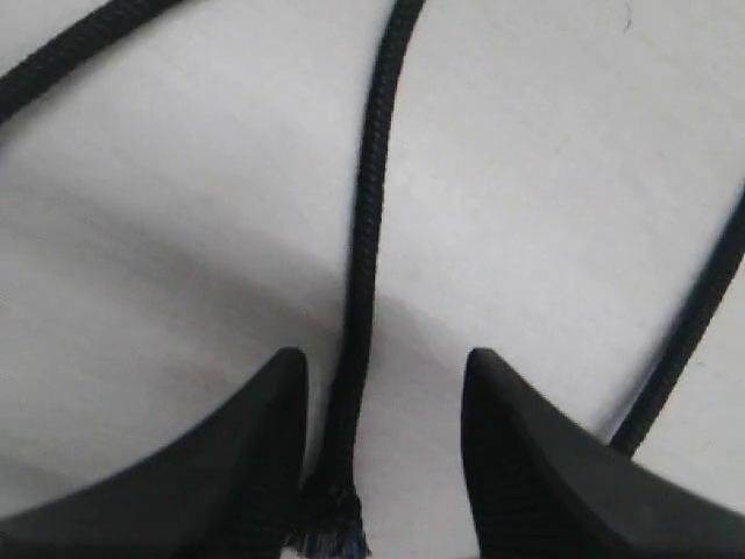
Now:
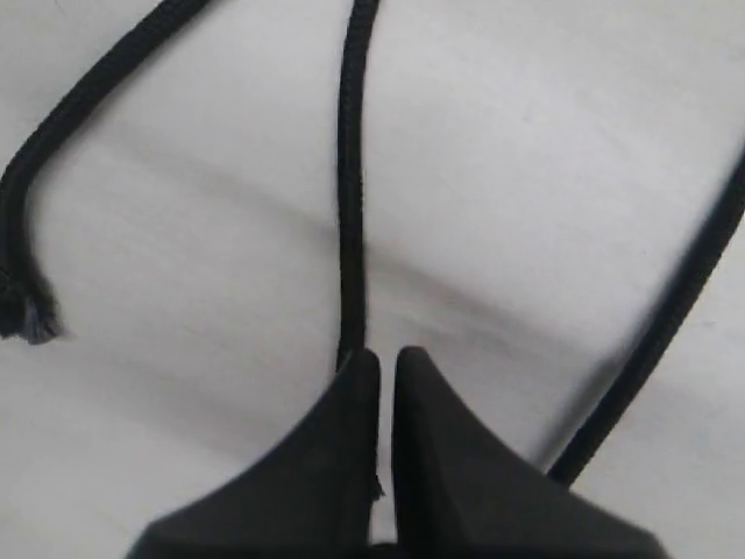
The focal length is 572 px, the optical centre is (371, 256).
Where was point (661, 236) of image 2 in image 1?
[669, 276]
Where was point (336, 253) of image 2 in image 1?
[350, 283]
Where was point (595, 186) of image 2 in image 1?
[614, 223]
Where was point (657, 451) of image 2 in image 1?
hidden
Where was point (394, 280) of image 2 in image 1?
[411, 315]
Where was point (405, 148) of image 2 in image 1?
[434, 169]
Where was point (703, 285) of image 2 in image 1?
[703, 325]
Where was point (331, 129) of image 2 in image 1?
[355, 142]
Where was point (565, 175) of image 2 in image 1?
[588, 209]
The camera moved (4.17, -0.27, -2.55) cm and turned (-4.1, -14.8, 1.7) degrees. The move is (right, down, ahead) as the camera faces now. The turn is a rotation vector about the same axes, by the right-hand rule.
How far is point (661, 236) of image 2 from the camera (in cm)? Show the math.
Same point in image 1: (669, 276)
Lens distortion: small
With the camera's turn undone = (669, 276) rotated by (4.1, 14.8, -1.7) degrees = (892, 222)
Shift in x = 892 − 661 = 231 px
Pixels from centre = 892 − 371 = 521 px
Depth = (focal length × move right − pixels from centre × move ahead) / shift = (572 × 4.17 − 521 × (-2.55)) / 231 = (2385.24 − (-1328.55)) / 231 = 3713.79 / 231 = 16.1 cm
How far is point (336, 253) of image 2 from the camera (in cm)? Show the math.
Same point in image 1: (350, 283)
Lens distortion: small
With the camera's turn undone = (350, 283) rotated by (4.1, 14.8, -1.7) degrees = (500, 240)
Shift in x = 500 − 336 = 164 px
Pixels from centre = 500 − 371 = 129 px
Depth = (focal length × move right − pixels from centre × move ahead) / shift = (572 × 4.17 − 129 × (-2.55)) / 164 = (2385.24 − (-328.95)) / 164 = 2714.19 / 164 = 16.5 cm
